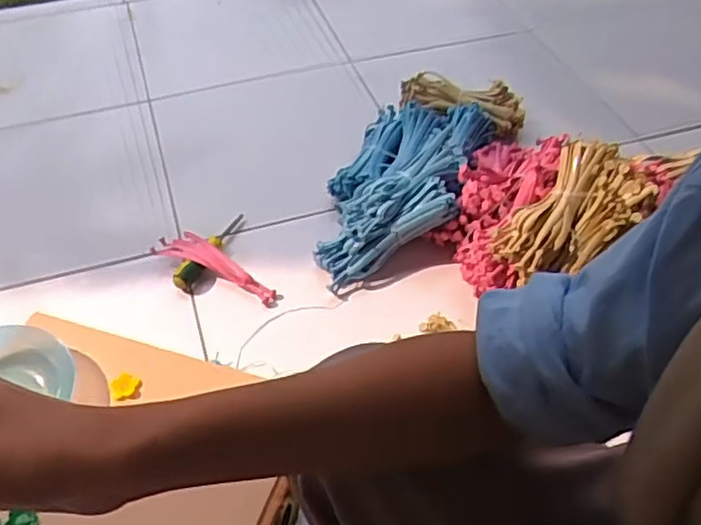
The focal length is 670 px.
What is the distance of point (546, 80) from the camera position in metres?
1.47

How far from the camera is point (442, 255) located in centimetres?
93.8

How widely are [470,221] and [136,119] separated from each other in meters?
0.68

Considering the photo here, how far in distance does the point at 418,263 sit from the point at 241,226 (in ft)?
0.89

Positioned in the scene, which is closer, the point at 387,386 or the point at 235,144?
the point at 387,386

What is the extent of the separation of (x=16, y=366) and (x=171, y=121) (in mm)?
795

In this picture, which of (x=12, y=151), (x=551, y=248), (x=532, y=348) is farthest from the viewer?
(x=12, y=151)

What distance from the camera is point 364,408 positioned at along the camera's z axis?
0.33 m

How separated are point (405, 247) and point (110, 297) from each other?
0.41 meters

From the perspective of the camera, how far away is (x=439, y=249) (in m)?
0.94

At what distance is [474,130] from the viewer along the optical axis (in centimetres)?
104.9

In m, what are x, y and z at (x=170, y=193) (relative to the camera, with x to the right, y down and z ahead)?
(-0.396, -0.152, 1.476)

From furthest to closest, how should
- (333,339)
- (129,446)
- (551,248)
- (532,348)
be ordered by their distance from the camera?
(333,339)
(551,248)
(532,348)
(129,446)

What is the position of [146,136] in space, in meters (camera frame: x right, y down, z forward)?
(-0.394, -0.242, 1.298)

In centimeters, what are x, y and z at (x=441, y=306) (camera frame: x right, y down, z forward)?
(12.5, 6.1, 91.8)

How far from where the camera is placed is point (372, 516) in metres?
0.40

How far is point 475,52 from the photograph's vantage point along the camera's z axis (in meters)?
1.38

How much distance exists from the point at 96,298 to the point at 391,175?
44.4cm

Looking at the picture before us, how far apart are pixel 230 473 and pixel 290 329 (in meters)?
0.56

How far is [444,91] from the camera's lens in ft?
3.70

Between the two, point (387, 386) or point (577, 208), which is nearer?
point (387, 386)

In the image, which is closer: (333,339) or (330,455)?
(330,455)

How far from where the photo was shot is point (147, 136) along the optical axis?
1.29 metres
